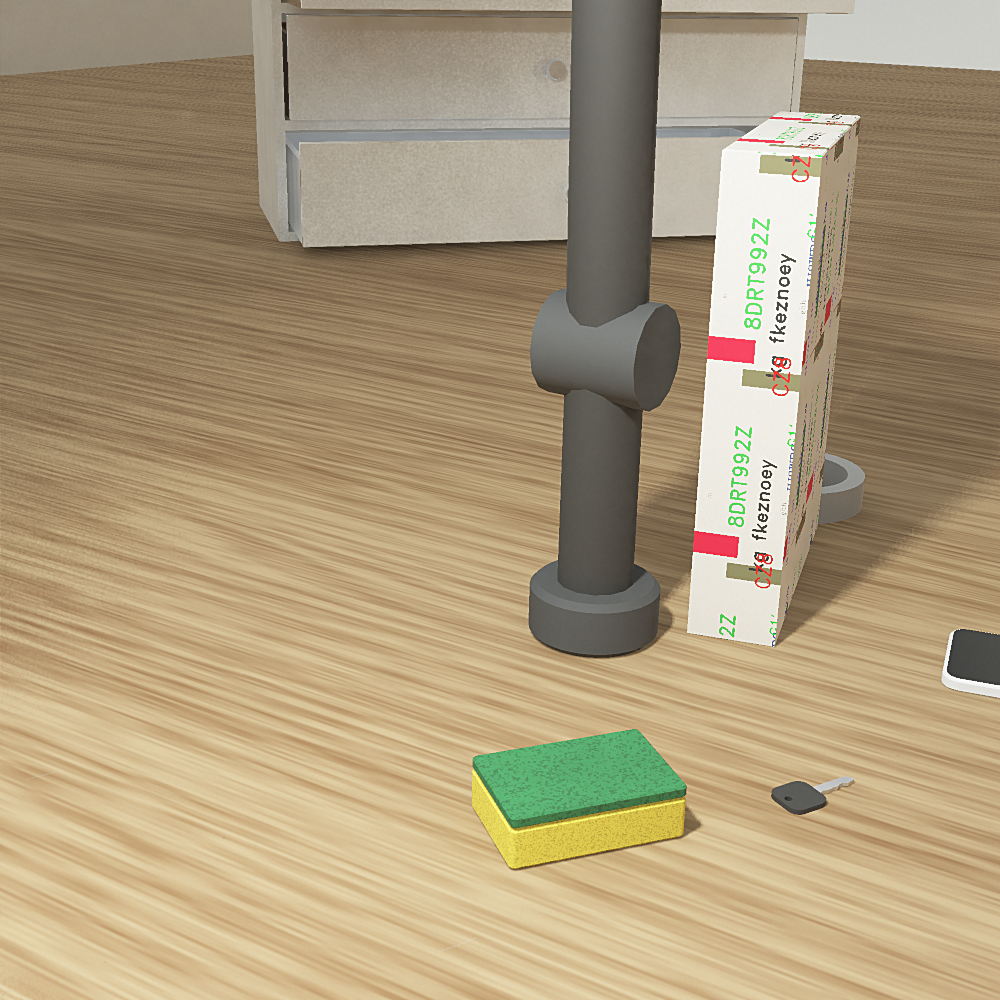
- What is the depth value of the box at <769, 368> in mm? Reply in plain English.
- 827 mm, roughly.
- Tell me the distance from the camera to the key at <806, 795>. Measure in mm. Reply in plain English.
- The depth is 727 mm.
- At what distance from the camera does the sponge at <577, 797> appear in mm? Reply in plain English.
- About 674 mm.
- How much farther from the camera is the surface at <333, 398> than the surface at <584, 773> in mm? Reply in plain English.
- Approximately 647 mm.
- Please report the distance between the lens and the surface at <602, 256>. Measure in mm. Reply in plain English.
- I'd estimate 793 mm.
- Say the depth of the surface at <98, 583>. Measure in mm. Reply in plain English.
- About 953 mm.
- How far is the surface at <757, 439> from me, looking through this camera in mm? Reply in plain English.
- Estimated at 844 mm.
- Judging from the image, how far is the box at <769, 368> from the key at <806, 795> in mm? Reply in plain English.
- approx 243 mm
